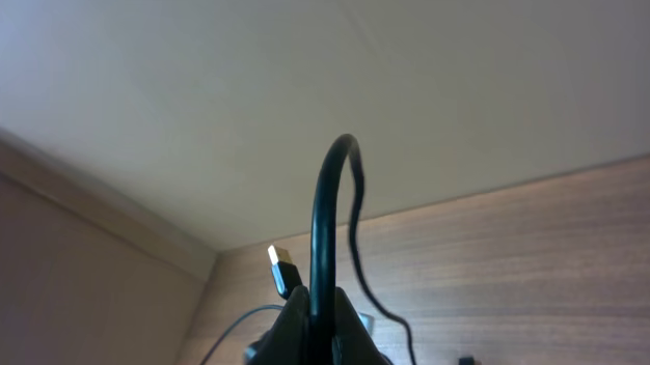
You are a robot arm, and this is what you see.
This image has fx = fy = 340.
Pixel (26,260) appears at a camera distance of 755 mm.
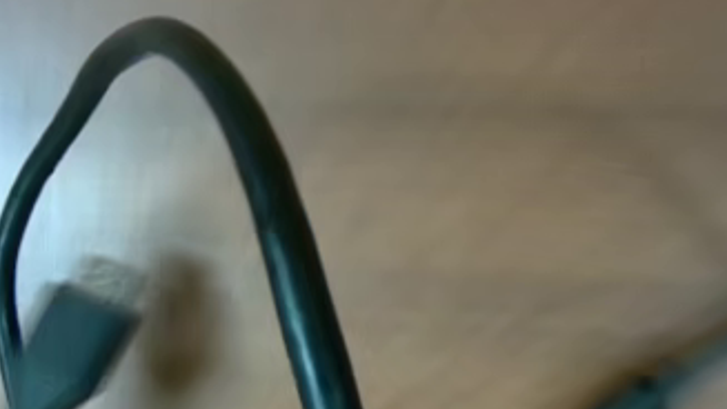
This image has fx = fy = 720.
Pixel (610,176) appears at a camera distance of 170 mm.
